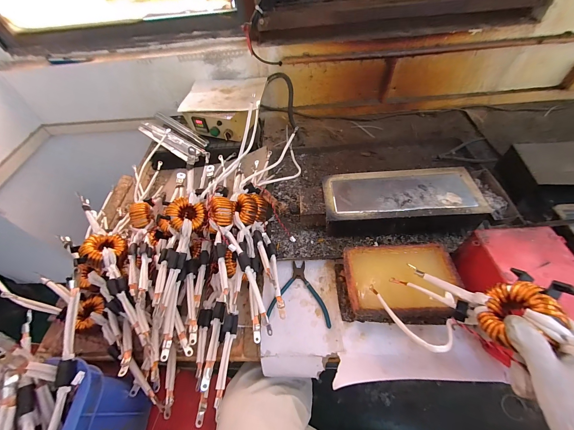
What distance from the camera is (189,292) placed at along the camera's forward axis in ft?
1.576

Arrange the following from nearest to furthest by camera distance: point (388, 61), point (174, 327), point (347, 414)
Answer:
1. point (174, 327)
2. point (388, 61)
3. point (347, 414)

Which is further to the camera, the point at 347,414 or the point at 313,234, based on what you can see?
the point at 347,414

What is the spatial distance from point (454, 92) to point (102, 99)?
53.77 inches

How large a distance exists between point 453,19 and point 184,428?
1.270 m

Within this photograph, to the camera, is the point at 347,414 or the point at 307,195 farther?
the point at 347,414

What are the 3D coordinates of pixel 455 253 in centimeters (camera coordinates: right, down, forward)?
(34.1, 7.8, 49.9)

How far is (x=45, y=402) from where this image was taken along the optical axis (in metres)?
0.348

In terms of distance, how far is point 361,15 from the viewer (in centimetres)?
75.6

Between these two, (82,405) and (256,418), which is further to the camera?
(256,418)

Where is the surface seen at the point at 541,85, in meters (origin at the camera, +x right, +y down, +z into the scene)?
(0.912, -0.465, 0.883)

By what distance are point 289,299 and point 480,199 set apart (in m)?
0.459

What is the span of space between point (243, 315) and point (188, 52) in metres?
0.835

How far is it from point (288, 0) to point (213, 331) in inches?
35.13

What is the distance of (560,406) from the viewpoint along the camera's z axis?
0.237 metres

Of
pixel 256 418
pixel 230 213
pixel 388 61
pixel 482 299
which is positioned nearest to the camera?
pixel 482 299

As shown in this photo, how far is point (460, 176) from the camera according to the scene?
1.891 ft

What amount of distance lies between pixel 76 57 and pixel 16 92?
0.299 m

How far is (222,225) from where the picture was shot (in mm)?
520

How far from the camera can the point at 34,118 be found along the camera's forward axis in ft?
3.690

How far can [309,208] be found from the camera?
566 mm

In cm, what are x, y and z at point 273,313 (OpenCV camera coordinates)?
(-2.6, 20.0, 49.7)

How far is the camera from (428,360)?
42.2cm
